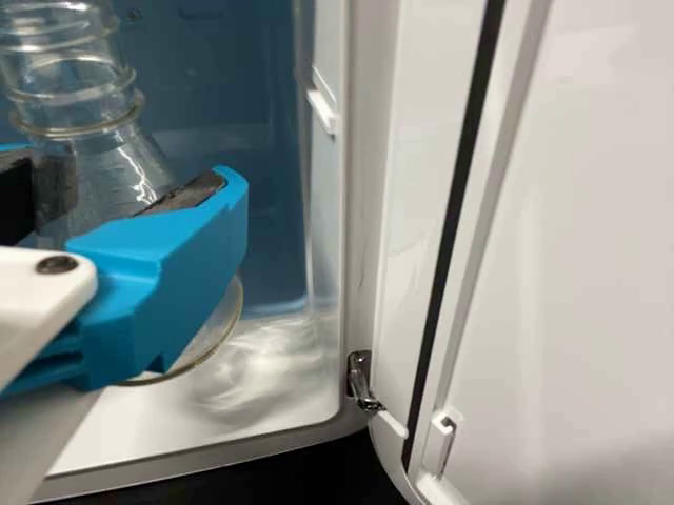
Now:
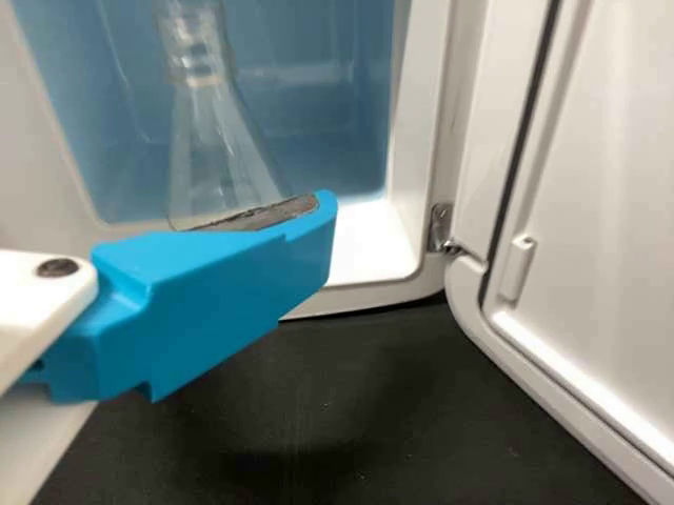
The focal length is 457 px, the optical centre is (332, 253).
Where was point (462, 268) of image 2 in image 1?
[385, 425]
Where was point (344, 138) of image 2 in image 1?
[270, 226]
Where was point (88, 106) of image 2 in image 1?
out of view
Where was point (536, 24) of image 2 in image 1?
[436, 220]
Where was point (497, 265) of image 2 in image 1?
[418, 435]
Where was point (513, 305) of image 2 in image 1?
[437, 478]
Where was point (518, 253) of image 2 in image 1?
[438, 435]
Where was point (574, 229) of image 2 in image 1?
[494, 429]
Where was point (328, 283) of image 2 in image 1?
[236, 436]
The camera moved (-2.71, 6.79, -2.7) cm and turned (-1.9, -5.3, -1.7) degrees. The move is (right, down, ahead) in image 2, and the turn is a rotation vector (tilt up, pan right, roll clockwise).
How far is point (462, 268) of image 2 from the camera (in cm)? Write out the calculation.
In image 1: (385, 425)
Lens distortion: small
Without the rotation = (385, 425) rotated by (1.9, 5.3, 1.7) degrees = (423, 412)
Parallax in y = 412 − 268 = 144 px
Pixels from centre = 412 − 253 = 159 px
Depth = (focal length × move down − pixels from centre × move ahead) / parallax = (457 × 6.79 − 159 × (-2.7)) / 144 = (3103.03 − (-429.3)) / 144 = 3532.33 / 144 = 24.5 cm
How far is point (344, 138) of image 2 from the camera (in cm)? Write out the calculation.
In image 1: (270, 226)
Lens distortion: small
Without the rotation = (270, 226) rotated by (1.9, 5.3, 1.7) degrees = (314, 210)
Parallax in y = 210 − 138 = 72 px
Pixels from centre = 210 − 253 = -43 px
Depth = (focal length × move down − pixels from centre × move ahead) / parallax = (457 × 6.79 − (-43) × (-2.7)) / 72 = (3103.03 − 116.1) / 72 = 2986.93 / 72 = 41.5 cm
